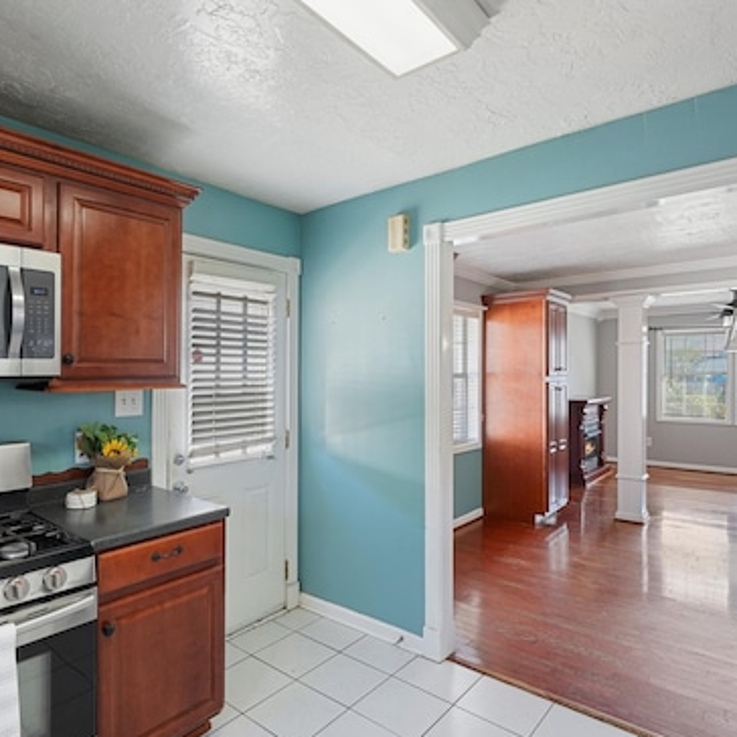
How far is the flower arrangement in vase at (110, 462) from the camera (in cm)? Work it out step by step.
Endpoints: (105, 423), (105, 501)
True size ~ 33.2 cm
Size in pixels = 501 - 423 = 78 px
Focal length ~ 540 px
Distance from the camera = focal length * true size / size in pixels = 540 * 33.2 / 78 = 229.8 cm
